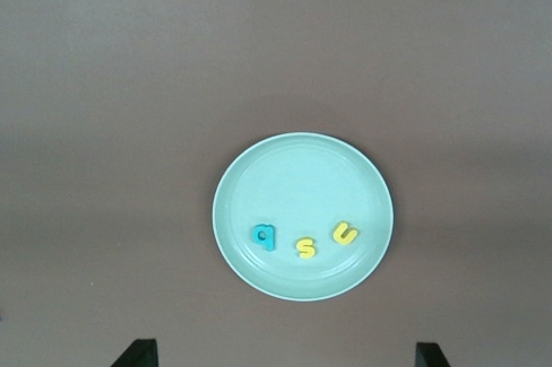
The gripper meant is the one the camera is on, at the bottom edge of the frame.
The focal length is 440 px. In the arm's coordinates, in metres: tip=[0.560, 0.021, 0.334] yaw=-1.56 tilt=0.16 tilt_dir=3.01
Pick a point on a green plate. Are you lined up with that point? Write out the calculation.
Green plate: pixel (293, 181)
Going straight down, the gripper lands at: (313, 164)
Error right in the picture ~ -0.022 m
Error up in the picture ~ -0.019 m
Picture right, in the arm's axes = (cos(yaw), sin(yaw)) = (cos(-1.56), sin(-1.56)) = (0.011, -1.000)
Picture up, in the arm's axes = (-sin(yaw), cos(yaw)) = (1.000, 0.011)
Move = error right * picture right + error up * picture up = -0.022 * (0.011, -1.000) + (-0.019) * (1.000, 0.011) = (-0.019, 0.022) m
New position = tip + move = (0.560, 0.021) + (-0.019, 0.022) = (0.541, 0.043) m
Distance to move = sqrt((-0.019)**2 + 0.022**2) = 0.029 m
Lined up (within 0.02 m)? 0.029 >= 0.02, so no
